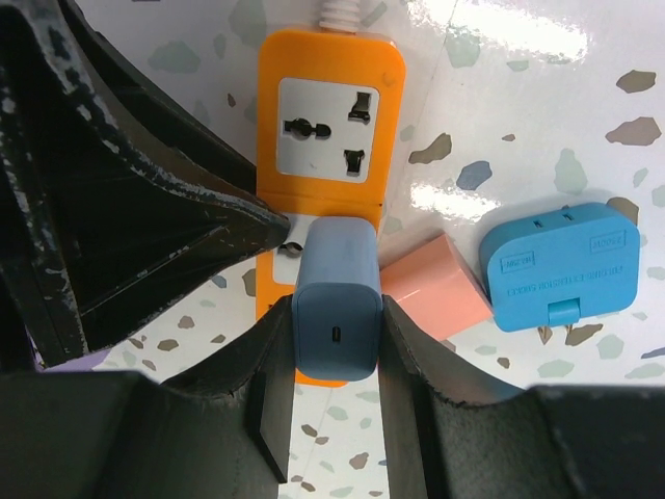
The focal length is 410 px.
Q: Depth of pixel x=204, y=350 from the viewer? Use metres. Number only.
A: 0.241
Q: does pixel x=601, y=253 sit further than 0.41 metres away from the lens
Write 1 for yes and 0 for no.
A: 0
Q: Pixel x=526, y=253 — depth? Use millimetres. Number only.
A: 179
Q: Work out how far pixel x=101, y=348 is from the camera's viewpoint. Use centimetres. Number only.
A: 11.5
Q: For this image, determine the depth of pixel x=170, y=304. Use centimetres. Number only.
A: 12.9
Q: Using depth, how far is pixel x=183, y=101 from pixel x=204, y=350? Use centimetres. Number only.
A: 14.1
